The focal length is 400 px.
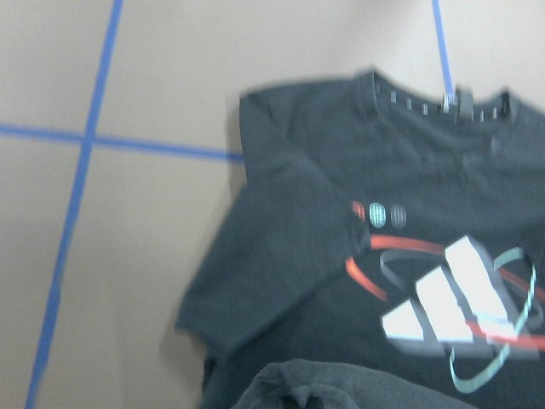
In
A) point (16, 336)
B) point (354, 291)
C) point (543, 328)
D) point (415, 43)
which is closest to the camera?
point (16, 336)

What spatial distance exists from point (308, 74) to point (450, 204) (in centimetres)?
22.1

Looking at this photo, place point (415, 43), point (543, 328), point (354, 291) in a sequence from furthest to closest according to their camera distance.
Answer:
point (415, 43)
point (543, 328)
point (354, 291)

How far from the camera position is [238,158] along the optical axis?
0.413 m

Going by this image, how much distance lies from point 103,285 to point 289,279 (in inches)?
6.48

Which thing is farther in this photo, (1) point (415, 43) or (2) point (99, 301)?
(1) point (415, 43)

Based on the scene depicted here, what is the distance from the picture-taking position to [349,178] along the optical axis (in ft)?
1.372

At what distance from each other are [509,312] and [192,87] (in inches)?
16.03

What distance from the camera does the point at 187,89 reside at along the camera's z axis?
43.1 centimetres

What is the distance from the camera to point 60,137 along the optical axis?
1.260ft

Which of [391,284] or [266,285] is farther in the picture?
[391,284]

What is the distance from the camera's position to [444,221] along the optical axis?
425 millimetres

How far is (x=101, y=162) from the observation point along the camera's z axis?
1.257 ft

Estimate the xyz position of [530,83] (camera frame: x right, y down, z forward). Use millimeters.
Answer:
(352, -168, 537)

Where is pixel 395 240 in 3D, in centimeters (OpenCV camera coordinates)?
(12.6, 3.5, 40.6)

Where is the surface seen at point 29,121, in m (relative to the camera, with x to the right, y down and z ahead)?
(-0.237, -0.083, 0.384)

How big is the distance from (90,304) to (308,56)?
361 millimetres

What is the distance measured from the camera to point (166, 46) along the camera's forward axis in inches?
17.55

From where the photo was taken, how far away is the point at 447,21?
1.802 ft

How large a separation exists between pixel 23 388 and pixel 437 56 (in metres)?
0.575

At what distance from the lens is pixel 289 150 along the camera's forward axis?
413 mm

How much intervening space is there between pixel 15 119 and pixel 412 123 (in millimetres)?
420

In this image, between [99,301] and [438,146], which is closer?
[99,301]
